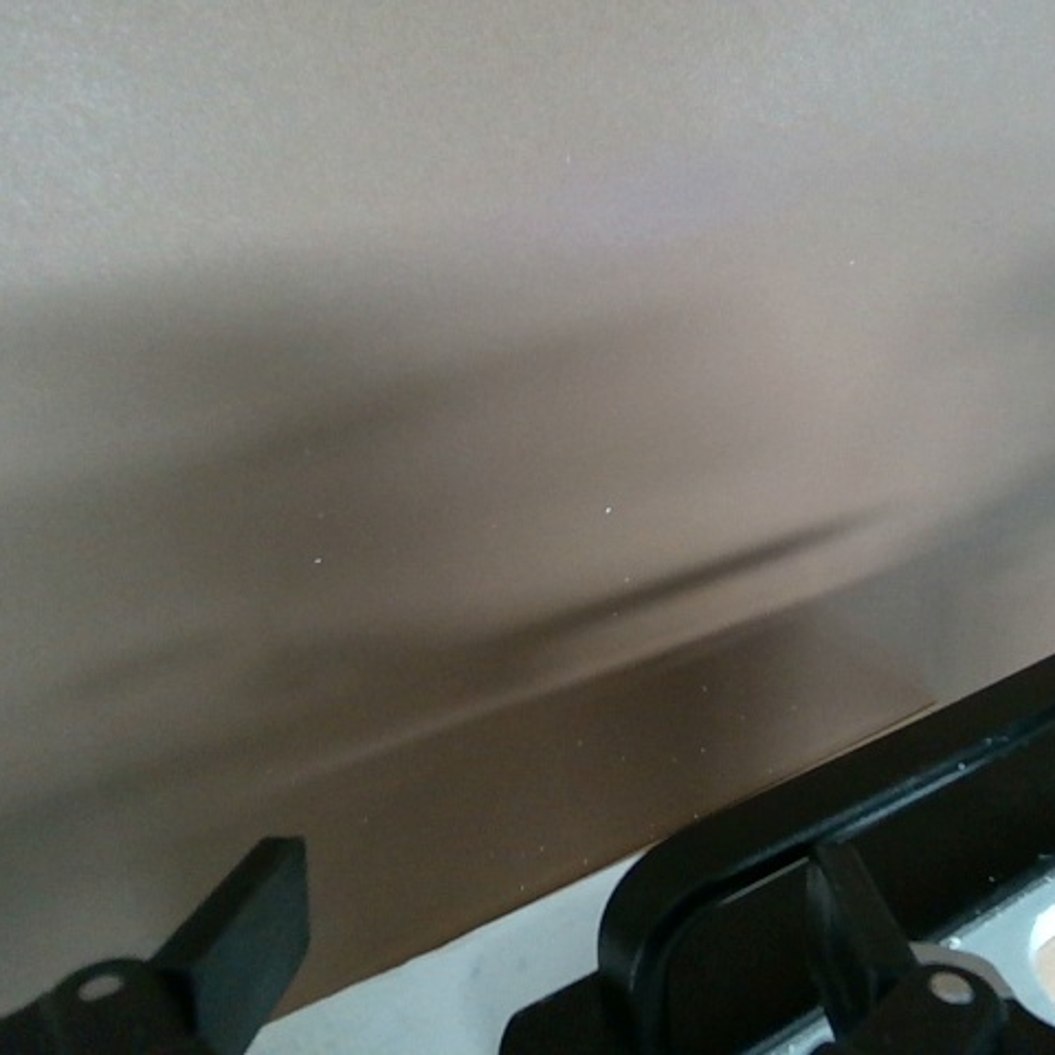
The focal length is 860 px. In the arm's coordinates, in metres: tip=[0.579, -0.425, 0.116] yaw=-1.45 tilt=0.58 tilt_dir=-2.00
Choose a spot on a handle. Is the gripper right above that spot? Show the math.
Handle: pixel (937, 768)
Going straight down, the gripper lands at: (386, 614)
Offset right in the image ≈ 0.073 m
Offset up in the image ≈ 0.010 m, ignoring height (the point only appears below the landing spot because of the viewpoint)
Image right, in the arm's axes = (cos(yaw), sin(yaw)) = (cos(-1.45), sin(-1.45)) = (0.121, -0.993)
Image up, in the arm's axes = (-sin(yaw), cos(yaw)) = (0.993, 0.121)
Move = offset right × image right + offset up × image up = 0.073 × (0.121, -0.993) + 0.010 × (0.993, 0.121) = (0.019, -0.071) m
Goal = tip + move = (0.579, -0.425) + (0.019, -0.071) = (0.598, -0.496) m
Distance to move = √(0.019² + (-0.071)²) = 0.073 m
Lined up (within 0.02 m)? 0.073 ≥ 0.02, so no
